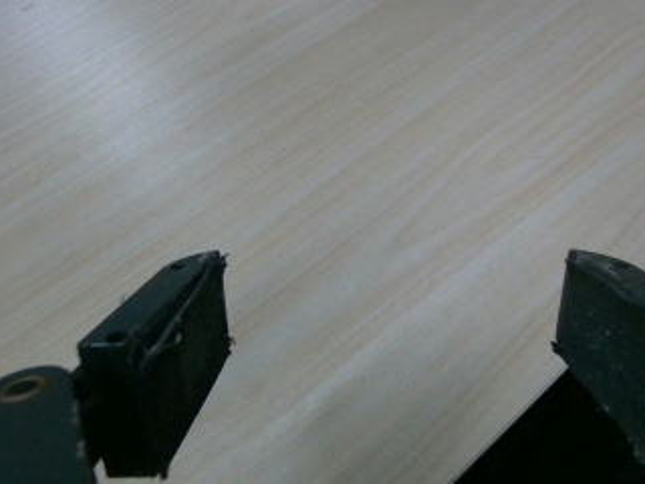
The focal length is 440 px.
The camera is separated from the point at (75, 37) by 11.4 inches.
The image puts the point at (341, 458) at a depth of 4.8 inches.
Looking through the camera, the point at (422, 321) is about 5.4 inches away.
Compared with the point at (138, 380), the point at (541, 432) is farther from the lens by 1.9 inches.
